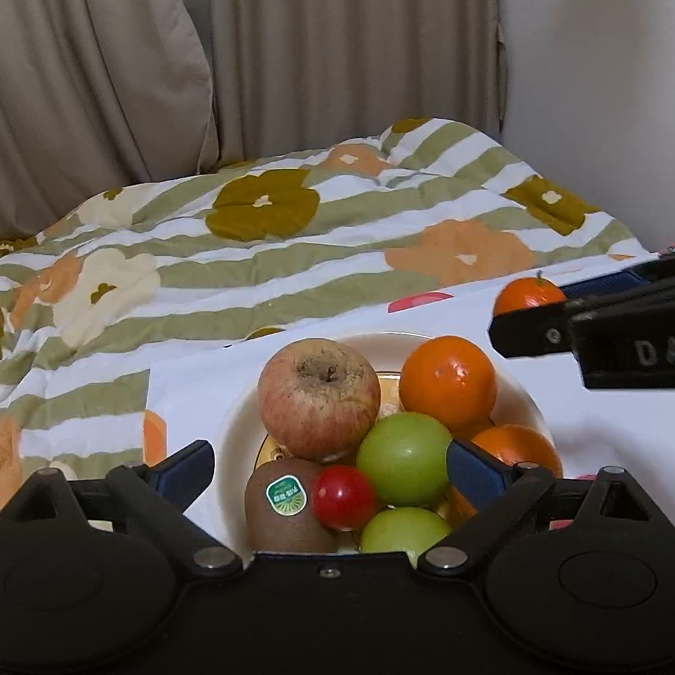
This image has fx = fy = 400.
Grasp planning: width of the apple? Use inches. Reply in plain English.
2.6 in

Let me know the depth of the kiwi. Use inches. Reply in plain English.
7.1 in.

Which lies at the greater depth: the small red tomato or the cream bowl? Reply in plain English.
Probably the cream bowl.

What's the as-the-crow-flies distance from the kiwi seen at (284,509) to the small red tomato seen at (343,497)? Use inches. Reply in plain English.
Close to 1.2 in.

